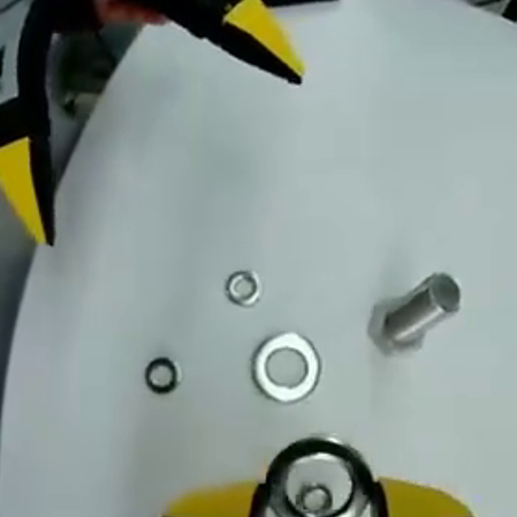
check: width of the small silver washer at pixel (x=294, y=343) < 1.4 cm?

no

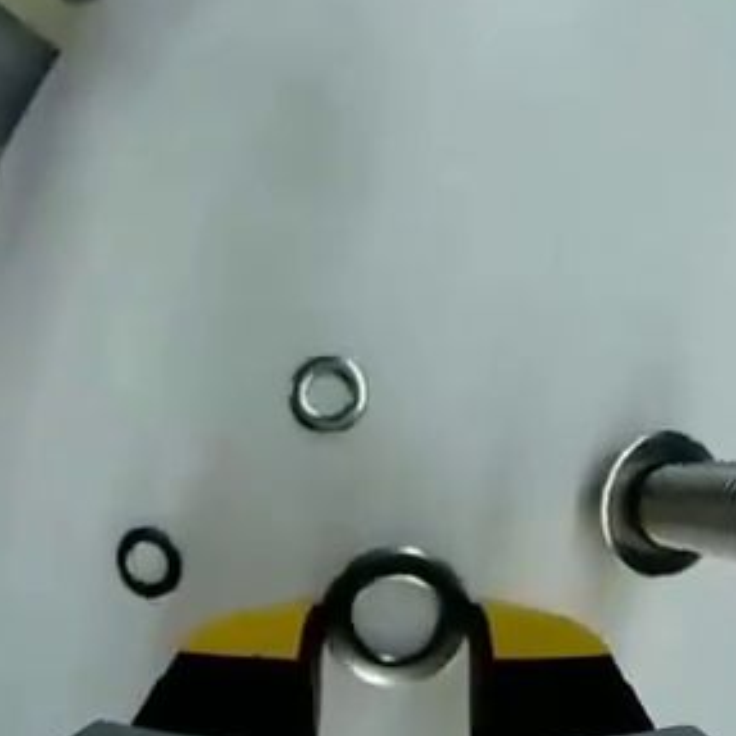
check: width of the small washer at pixel (x=329, y=368) < 3.3 cm?

yes

